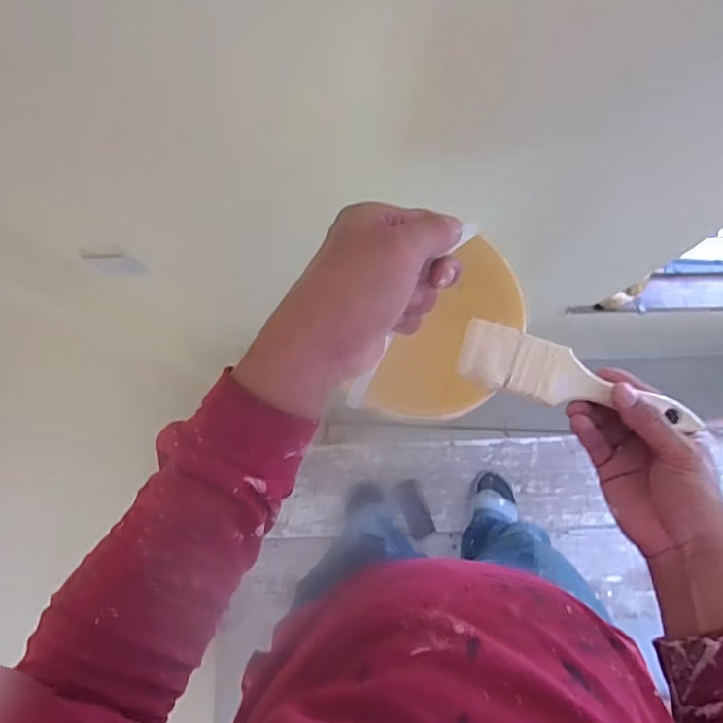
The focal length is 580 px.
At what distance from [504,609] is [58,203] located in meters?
0.831

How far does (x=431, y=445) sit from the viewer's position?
1.369 meters

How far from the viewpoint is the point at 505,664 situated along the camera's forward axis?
0.296 m

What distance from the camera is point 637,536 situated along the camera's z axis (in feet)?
1.380

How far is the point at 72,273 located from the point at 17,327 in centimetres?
11.3

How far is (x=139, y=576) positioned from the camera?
295 millimetres

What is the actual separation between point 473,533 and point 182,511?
1076 millimetres

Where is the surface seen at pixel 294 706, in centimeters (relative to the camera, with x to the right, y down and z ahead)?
(-3.4, 17.5, 29.3)

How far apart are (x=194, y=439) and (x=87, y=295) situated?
75.3 cm

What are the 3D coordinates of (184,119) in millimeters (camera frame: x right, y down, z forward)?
(-282, -386, 923)

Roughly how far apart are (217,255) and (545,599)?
33.21 inches

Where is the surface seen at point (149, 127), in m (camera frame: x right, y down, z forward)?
(-0.329, -0.362, 0.899)

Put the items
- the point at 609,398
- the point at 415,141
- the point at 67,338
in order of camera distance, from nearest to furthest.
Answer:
1. the point at 609,398
2. the point at 67,338
3. the point at 415,141

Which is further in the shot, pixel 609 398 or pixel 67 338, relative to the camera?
pixel 67 338

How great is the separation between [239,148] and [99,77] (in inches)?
9.08

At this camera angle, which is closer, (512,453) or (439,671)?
(439,671)

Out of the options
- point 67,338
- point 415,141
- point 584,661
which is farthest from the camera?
point 415,141

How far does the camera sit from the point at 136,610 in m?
0.294

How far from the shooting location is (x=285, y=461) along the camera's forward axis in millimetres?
313

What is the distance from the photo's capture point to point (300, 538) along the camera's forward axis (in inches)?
53.02

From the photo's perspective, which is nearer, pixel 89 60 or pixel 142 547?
pixel 142 547

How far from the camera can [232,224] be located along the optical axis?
1.036m

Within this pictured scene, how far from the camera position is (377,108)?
1154 mm
